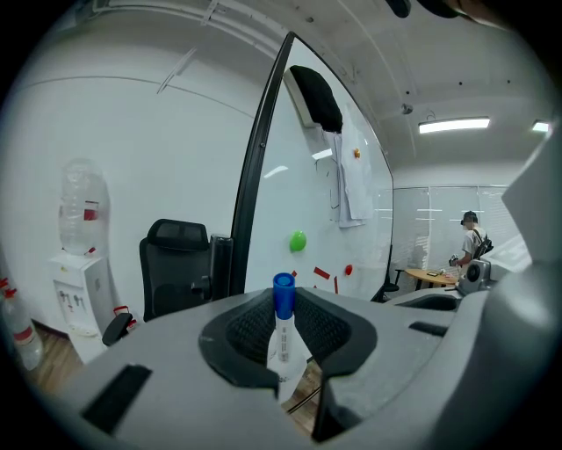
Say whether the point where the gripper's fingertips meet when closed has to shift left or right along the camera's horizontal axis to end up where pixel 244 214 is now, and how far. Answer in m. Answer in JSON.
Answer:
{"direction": "left", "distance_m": 0.049}

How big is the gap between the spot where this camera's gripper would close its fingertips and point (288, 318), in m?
0.037

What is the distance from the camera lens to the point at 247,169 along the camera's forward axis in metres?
0.142

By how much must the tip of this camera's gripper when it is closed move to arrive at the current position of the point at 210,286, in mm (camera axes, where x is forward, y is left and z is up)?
(6, 79, -8)

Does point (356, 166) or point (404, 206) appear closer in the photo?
point (356, 166)

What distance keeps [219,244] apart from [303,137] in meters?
0.205

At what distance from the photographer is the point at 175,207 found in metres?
0.103

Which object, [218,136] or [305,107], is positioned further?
[305,107]

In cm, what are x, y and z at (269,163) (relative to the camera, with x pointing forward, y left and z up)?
(15.9, 1.6, 7.8)

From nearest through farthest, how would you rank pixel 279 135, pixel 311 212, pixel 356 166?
pixel 279 135
pixel 311 212
pixel 356 166

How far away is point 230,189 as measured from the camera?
0.136 metres

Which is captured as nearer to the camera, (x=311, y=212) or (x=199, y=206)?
(x=199, y=206)

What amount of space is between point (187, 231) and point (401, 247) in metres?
3.315

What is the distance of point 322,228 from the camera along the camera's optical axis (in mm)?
237

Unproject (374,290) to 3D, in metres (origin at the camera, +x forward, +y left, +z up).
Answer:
(0.613, -0.524, -0.376)

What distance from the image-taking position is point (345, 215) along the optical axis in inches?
10.89

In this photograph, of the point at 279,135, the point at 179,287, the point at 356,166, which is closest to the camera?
the point at 179,287

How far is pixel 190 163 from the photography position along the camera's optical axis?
0.353ft

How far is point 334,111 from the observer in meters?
0.170

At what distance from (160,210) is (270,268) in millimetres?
140

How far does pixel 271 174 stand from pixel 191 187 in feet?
0.309

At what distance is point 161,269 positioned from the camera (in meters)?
0.097

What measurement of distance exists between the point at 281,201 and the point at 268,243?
0.187 feet

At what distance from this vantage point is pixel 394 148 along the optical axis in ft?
7.359

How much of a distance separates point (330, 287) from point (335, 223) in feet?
0.479

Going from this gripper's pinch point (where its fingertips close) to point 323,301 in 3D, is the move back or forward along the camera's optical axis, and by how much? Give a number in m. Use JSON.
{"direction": "back", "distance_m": 0.026}

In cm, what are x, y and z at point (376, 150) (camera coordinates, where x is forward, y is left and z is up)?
(53.5, -47.8, 37.1)
